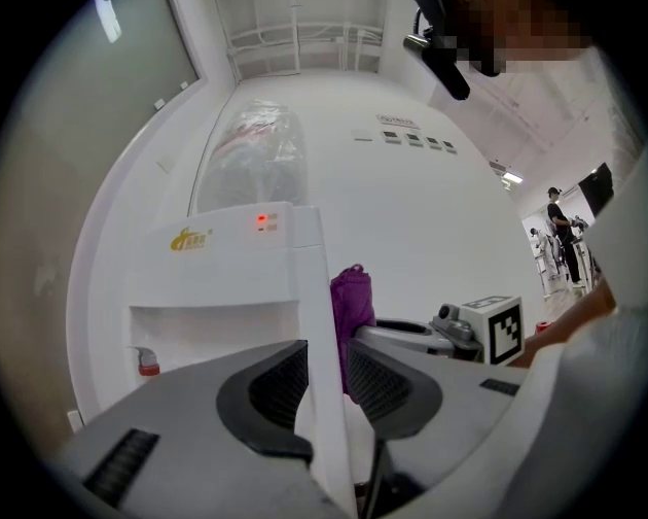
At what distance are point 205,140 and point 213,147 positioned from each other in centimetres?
14.4

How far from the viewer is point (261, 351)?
0.085 m

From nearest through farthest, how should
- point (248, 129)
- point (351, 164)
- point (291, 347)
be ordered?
point (291, 347)
point (248, 129)
point (351, 164)

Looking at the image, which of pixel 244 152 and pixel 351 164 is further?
pixel 351 164

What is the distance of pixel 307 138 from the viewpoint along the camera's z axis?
2.039 ft

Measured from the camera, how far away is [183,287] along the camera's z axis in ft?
0.418

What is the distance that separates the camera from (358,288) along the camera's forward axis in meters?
0.158

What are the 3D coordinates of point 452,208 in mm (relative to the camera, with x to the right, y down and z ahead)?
(531, -213, 518)

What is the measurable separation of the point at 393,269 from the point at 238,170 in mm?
455

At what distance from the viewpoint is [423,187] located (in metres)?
0.542

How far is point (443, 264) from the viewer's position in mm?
450

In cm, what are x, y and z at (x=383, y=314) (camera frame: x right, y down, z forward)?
(16.4, 15.4, 40.2)

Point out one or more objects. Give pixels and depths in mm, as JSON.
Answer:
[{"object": "cloth", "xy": [353, 302], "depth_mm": 156}, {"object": "bottle", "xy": [249, 157], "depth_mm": 224}, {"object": "dispenser", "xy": [243, 274], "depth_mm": 132}]

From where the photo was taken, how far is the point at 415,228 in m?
0.486

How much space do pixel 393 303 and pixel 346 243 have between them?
224 millimetres

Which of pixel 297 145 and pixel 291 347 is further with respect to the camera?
pixel 297 145

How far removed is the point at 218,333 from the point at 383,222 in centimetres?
50.9

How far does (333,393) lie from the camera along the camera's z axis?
107 millimetres
